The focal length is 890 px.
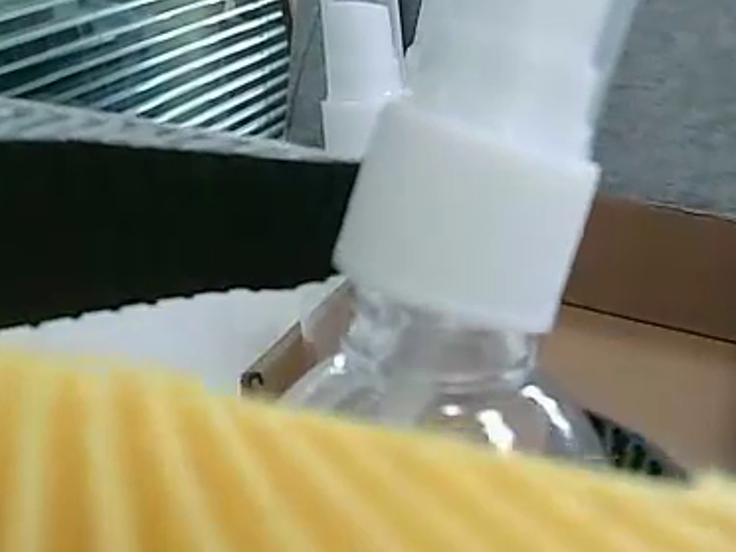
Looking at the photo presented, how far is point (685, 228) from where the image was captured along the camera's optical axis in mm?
329

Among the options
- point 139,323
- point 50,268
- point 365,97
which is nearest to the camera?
point 50,268

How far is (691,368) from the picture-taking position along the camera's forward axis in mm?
326

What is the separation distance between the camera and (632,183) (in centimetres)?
43.7

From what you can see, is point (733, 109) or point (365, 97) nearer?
point (365, 97)

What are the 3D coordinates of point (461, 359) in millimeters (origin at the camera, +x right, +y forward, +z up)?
(12, 111, -10)

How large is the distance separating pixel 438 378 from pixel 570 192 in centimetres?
2.8

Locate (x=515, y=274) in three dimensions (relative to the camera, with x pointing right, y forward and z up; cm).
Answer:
(1.7, 10.5, 0.0)

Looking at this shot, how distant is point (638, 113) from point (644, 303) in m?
0.116

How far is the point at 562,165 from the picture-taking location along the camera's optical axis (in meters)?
0.105

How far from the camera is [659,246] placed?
337 millimetres

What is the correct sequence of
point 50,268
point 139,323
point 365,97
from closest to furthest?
point 50,268
point 365,97
point 139,323

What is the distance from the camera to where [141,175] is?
0.092 meters

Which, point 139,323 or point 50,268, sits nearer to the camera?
point 50,268

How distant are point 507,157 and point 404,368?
0.030m

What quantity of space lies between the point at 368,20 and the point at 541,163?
12.3 cm

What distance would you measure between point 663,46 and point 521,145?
33.5 cm

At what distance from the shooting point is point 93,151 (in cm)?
8.9

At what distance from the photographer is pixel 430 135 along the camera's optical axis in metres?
0.104

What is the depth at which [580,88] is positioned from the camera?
0.104m

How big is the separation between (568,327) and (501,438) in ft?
0.793

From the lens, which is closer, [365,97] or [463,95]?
[463,95]

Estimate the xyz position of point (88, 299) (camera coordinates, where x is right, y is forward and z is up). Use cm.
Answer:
(-2.9, 9.6, -0.3)
